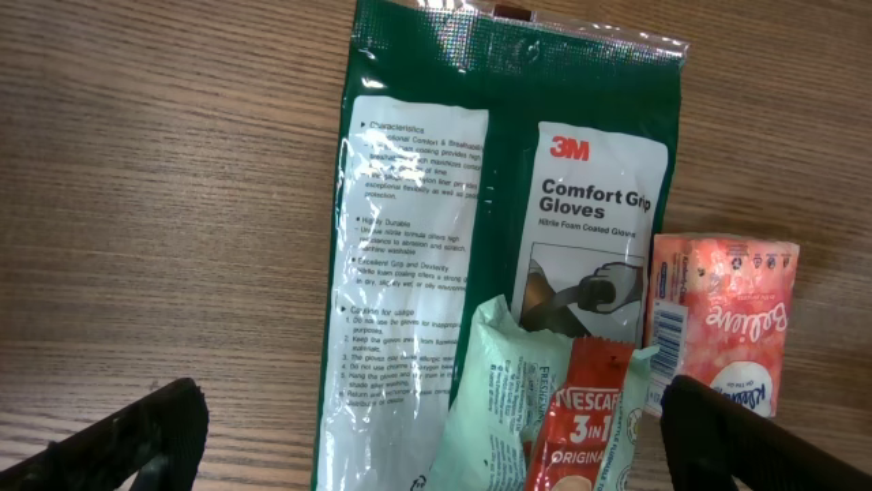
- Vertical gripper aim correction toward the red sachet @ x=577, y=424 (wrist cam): down
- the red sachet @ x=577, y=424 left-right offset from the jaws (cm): right: 4.3
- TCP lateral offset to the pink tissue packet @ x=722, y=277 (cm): right: 10.8
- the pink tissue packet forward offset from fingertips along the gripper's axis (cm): 7.2
